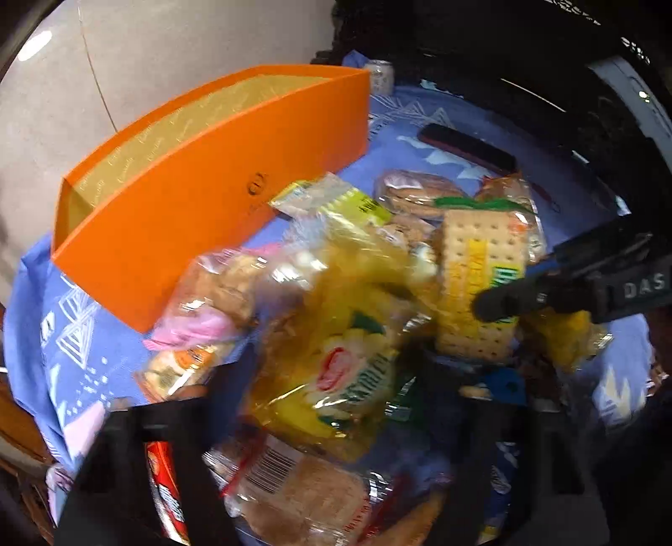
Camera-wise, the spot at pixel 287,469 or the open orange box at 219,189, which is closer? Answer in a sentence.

Of the spot at pixel 287,469 and the open orange box at 219,189, the lower depth value goes to the spot at pixel 287,469.

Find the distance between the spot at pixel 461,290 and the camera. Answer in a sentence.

The distance between the lens and the spot at pixel 461,290 is 5.1 inches.

